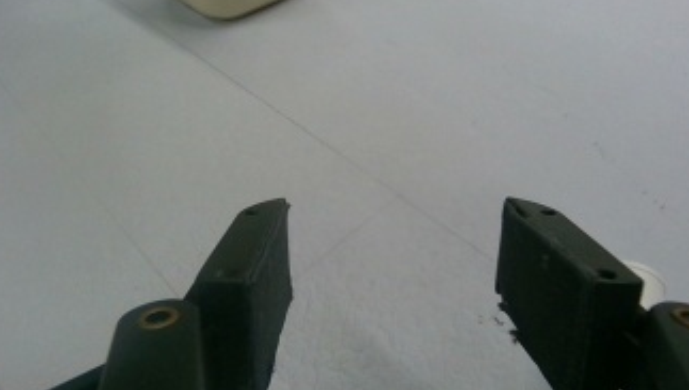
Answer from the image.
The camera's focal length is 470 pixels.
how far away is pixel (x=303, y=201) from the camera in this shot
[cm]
19.6 centimeters from the camera.
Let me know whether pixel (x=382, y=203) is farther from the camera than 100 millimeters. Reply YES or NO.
YES.
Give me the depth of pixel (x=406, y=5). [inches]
It's 12.0 inches away.
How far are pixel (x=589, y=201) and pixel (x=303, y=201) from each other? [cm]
That's roughly 11.9 centimeters.
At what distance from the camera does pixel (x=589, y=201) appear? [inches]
I'd estimate 7.5 inches.
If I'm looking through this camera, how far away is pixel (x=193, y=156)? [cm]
Roughly 21.6 centimeters from the viewpoint.
